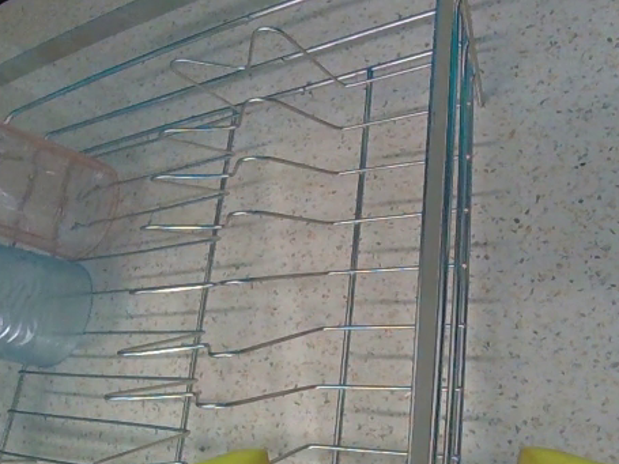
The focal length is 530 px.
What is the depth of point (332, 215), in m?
0.341
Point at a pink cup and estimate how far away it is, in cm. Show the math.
Location: (29, 196)
Edges: (12, 242), (40, 137)
Apparent size = √((40 − 12)² + (242 − 137)²) = 109 px
Real size ≈ 7.9 cm
Distance from the camera = focal length × real size / apparent size = 530 × 7.9 / 109 = 38.4 cm
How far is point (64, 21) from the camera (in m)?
0.601
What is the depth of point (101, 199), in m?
0.424
